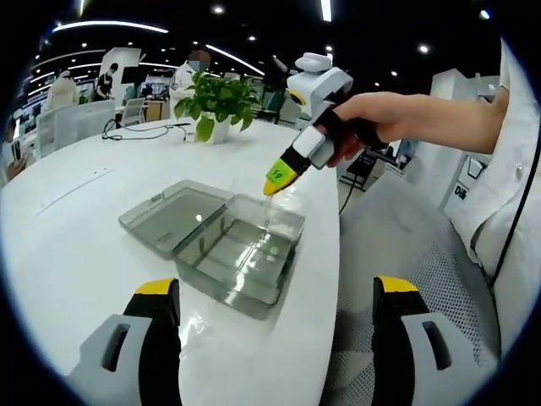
The point at x=399, y=73 and the box @ x=203, y=241 are 478.4 cm apart.
Comparing the box @ x=203, y=241 with the point at x=150, y=105, the object at greater depth is the point at x=150, y=105.
The depth of the point at x=268, y=110 is 187.1 cm.
Looking through the camera, the point at x=170, y=228 is about 20.4 cm away.
The real-world distance between the point at x=257, y=178 and the point at x=297, y=317 is approximately 35.4 cm.
Measured from the camera, the point at x=257, y=178 sits behind the point at x=227, y=238 by 20.6 cm.
Along the viewing axis, the point at x=399, y=73 lies beyond the point at x=297, y=317 by 231.2 cm.
